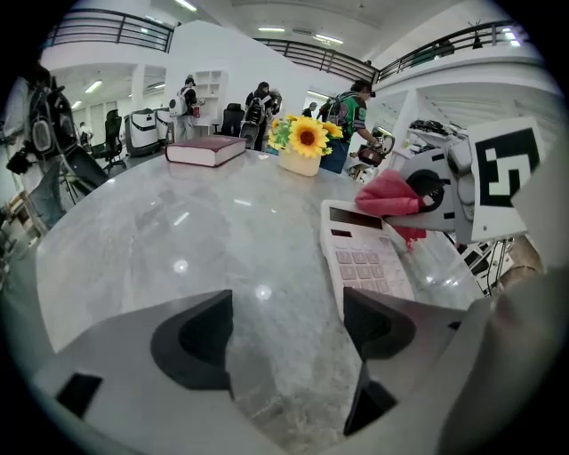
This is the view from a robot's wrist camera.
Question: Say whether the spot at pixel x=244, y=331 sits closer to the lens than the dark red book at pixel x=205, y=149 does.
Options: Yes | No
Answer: Yes

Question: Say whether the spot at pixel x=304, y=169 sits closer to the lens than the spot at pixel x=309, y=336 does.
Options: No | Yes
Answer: No

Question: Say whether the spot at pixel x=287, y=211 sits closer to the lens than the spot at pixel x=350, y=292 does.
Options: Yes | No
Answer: No

